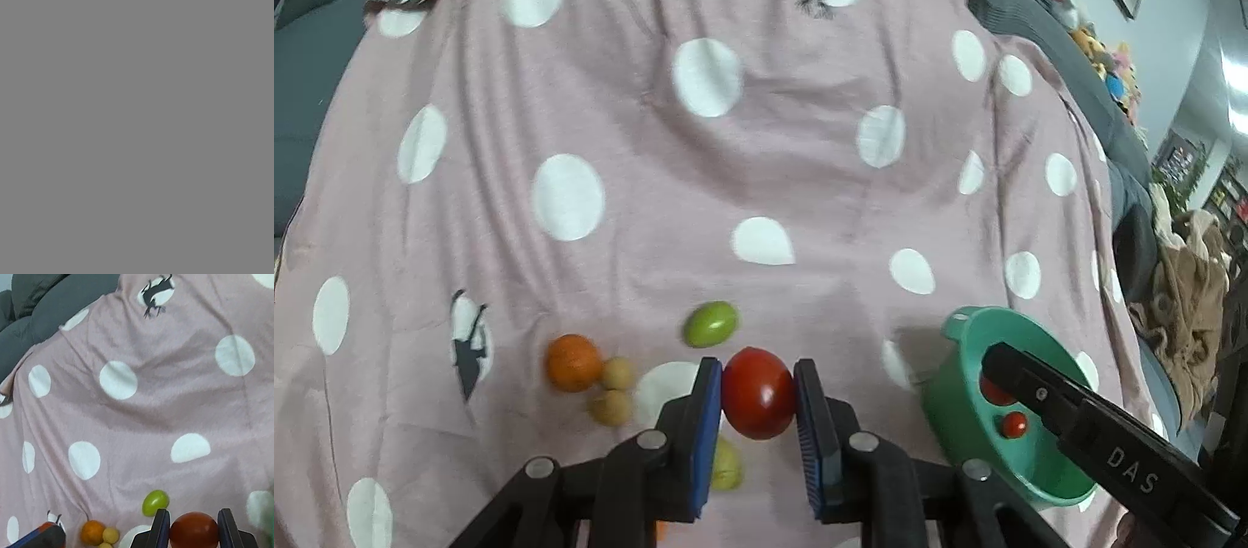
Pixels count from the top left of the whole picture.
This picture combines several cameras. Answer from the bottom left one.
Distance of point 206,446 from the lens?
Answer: 35.8 cm
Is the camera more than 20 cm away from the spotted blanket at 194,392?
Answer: yep
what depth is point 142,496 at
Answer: 33.4 cm
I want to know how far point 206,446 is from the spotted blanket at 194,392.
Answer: 9.5 cm
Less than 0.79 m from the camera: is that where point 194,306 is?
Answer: yep
